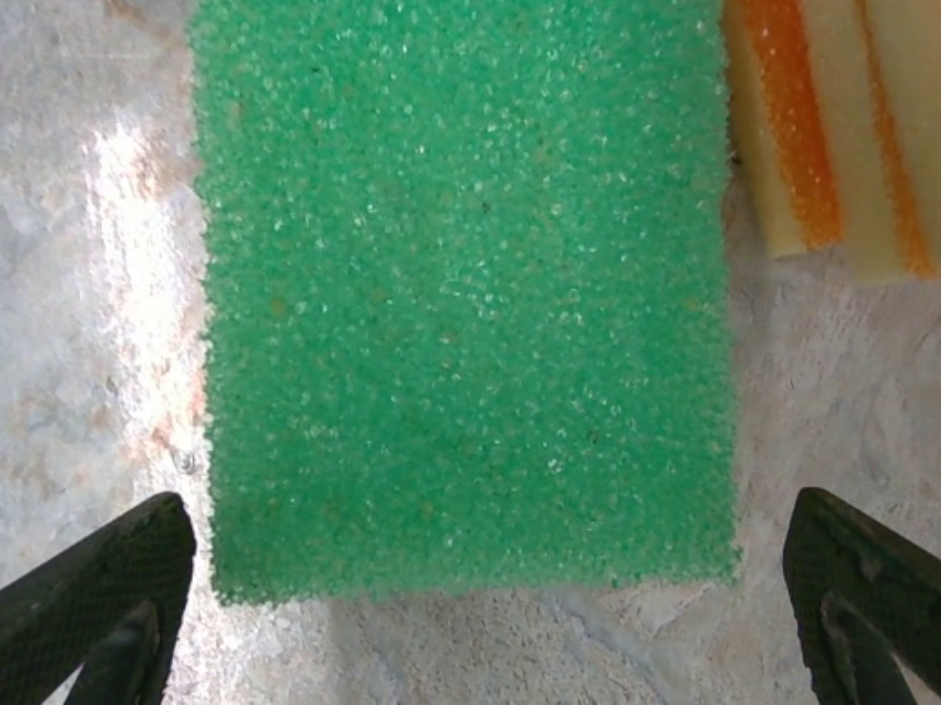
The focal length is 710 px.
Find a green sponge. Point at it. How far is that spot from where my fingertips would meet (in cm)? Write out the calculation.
Where the fingertips would meet: at (490, 529), depth ≈ 9.5 cm
Green sponge: at (462, 104), depth ≈ 8.6 cm
Ahead = object depth - fingertip depth = 8.6 - 9.5 = -0.9 cm
Right of the fingertips ≈ -0.4 cm
Down from the fingertips ≈ -5.5 cm
Distance = sqrt(ahead^2 + right^2 + down^2) = sqrt((-0.9)^2 + (-0.4)^2 + (-5.5)^2) = 5.6 cm
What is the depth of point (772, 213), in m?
0.12
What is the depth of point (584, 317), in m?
0.09
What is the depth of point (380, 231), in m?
0.09
